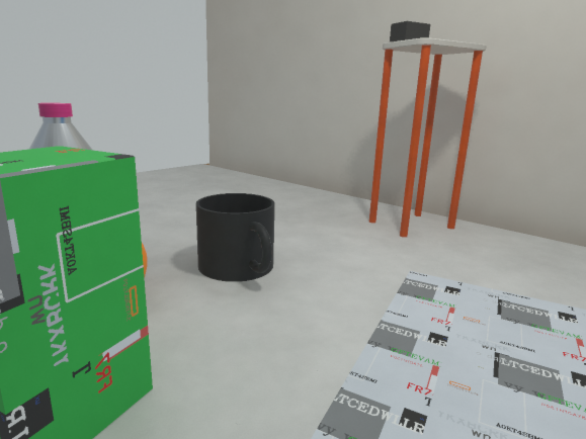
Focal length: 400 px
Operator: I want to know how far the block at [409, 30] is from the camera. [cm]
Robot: Approx. 55.2 cm
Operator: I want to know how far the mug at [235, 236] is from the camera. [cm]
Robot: Approx. 42.9 cm
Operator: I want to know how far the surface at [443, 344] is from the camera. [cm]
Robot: Approx. 34.8 cm
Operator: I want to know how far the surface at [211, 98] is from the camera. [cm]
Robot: Approx. 111.1 cm
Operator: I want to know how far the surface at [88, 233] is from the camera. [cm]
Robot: Approx. 21.3 cm
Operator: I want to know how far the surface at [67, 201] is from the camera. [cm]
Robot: Approx. 19.9 cm
